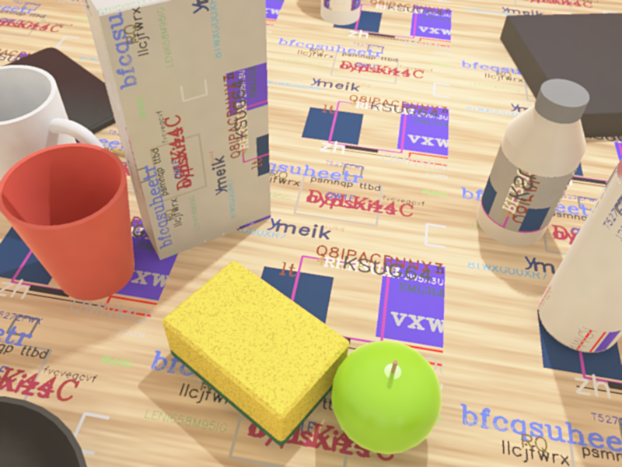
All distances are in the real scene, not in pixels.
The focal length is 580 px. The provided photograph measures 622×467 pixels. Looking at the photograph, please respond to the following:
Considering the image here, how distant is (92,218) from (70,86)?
0.27 m

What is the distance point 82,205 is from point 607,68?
0.49 metres

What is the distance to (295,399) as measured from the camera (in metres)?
0.31

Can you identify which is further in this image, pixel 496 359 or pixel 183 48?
pixel 496 359

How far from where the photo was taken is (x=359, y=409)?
30.2cm

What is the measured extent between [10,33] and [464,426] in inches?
22.97

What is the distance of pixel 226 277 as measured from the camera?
0.36 m

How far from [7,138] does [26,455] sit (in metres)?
0.20

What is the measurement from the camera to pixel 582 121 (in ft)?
1.69

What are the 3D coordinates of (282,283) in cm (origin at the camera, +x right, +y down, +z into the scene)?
(-2.0, 3.5, 41.1)

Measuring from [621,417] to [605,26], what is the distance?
433mm

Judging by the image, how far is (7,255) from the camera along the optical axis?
16.50 inches

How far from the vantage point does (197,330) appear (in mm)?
338

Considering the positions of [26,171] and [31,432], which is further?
[26,171]

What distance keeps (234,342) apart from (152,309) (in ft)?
0.29

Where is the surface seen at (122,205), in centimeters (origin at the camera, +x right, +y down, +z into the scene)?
(-11.4, -1.7, 35.3)

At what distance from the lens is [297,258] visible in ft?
1.40

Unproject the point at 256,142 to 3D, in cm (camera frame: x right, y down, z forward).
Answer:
(-3.7, -6.0, 39.0)

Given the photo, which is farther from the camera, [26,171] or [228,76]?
[26,171]

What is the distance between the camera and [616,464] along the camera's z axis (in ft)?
1.10

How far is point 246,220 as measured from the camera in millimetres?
439
